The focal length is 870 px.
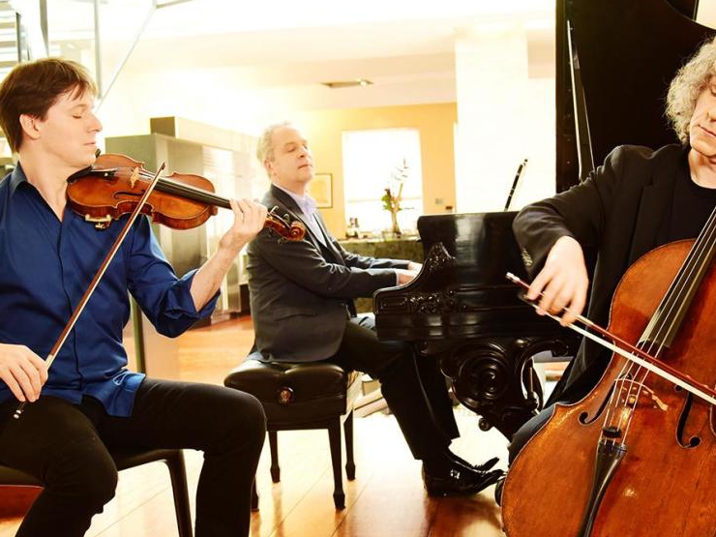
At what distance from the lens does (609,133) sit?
2185 mm

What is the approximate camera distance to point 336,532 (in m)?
2.42

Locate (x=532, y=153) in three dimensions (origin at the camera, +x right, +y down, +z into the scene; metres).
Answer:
(1.54, -1.01, 7.56)

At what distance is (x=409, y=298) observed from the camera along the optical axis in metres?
2.07

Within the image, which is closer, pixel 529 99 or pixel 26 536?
pixel 26 536

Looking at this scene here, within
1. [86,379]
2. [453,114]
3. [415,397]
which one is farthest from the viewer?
[453,114]

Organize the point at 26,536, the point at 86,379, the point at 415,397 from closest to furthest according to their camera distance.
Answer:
1. the point at 26,536
2. the point at 86,379
3. the point at 415,397

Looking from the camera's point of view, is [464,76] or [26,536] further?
[464,76]

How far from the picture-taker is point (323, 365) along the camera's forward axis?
2.54m

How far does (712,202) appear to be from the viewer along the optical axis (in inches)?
61.5

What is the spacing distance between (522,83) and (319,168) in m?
6.26

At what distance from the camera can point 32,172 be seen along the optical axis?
5.75 ft

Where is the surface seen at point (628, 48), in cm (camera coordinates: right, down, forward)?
(68, -55, 214)

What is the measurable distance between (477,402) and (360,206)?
10.8 metres

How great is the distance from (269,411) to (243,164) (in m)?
7.82

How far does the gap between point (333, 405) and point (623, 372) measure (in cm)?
132

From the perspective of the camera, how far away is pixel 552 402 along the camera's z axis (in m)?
1.57

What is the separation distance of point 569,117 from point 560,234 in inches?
30.5

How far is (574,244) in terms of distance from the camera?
1398 mm

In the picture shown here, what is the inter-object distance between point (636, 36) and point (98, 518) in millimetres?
2105

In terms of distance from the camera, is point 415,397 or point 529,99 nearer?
point 415,397

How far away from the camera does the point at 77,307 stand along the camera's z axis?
1636 mm

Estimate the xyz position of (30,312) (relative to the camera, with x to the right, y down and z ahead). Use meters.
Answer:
(-0.63, 0.08, 1.70)
